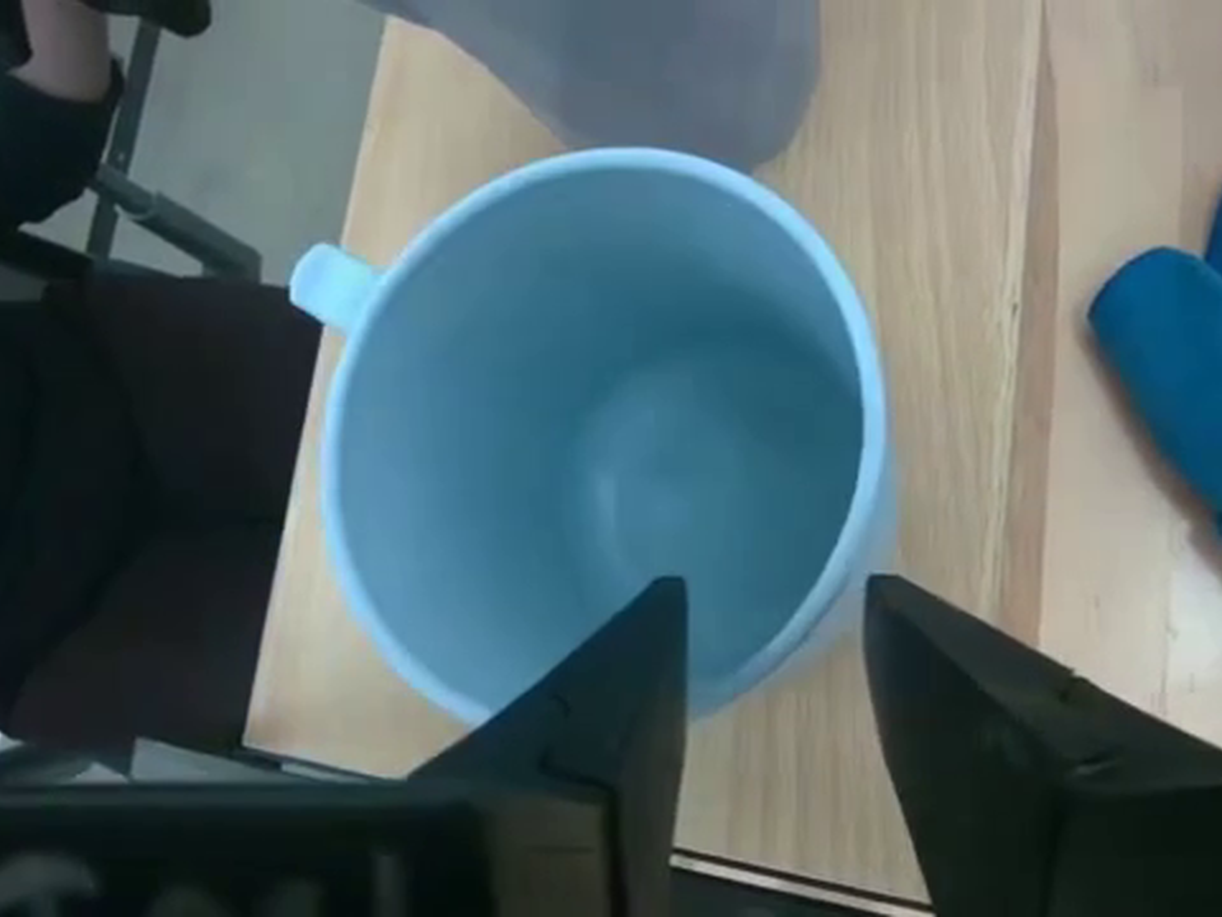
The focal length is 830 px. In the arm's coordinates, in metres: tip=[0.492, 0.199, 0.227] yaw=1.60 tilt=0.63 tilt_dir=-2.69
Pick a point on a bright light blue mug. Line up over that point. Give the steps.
Bright light blue mug: at (604, 424)
Where the gripper would land: (893, 627)
Offset right in the picture ≈ -0.047 m
Offset up in the picture ≈ 0.041 m
Picture right, in the arm's axes = (cos(yaw), sin(yaw)) = (cos(1.60), sin(1.60)) = (-0.029, 1.000)
Picture up, in the arm's axes = (-sin(yaw), cos(yaw)) = (-1.000, -0.029)
Move = offset right × picture right + offset up × picture up = -0.047 × (-0.029, 1.000) + 0.041 × (-1.000, -0.029) = (-0.040, -0.048) m
New position = tip + move = (0.492, 0.199) + (-0.040, -0.048) = (0.452, 0.151) m
Length of the move = √((-0.040)² + (-0.048)²) = 0.062 m
Lined up before the move (within 0.02 m)? 0.062 ≥ 0.02, so no
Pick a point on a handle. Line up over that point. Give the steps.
Handle: at (332, 278)
Where the gripper would land: (893, 627)
Offset right in the picture ≈ -0.081 m
Offset up in the picture ≈ 0.059 m
Picture right, in the arm's axes = (cos(yaw), sin(yaw)) = (cos(1.60), sin(1.60)) = (-0.029, 1.000)
Picture up, in the arm's axes = (-sin(yaw), cos(yaw)) = (-1.000, -0.029)
Move = offset right × picture right + offset up × picture up = -0.081 × (-0.029, 1.000) + 0.059 × (-1.000, -0.029) = (-0.057, -0.083) m
New position = tip + move = (0.492, 0.199) + (-0.057, -0.083) = (0.435, 0.116) m
Length of the move = √((-0.057)² + (-0.083)²) = 0.101 m
Lined up before the move (within 0.02 m)? 0.101 ≥ 0.02, so no
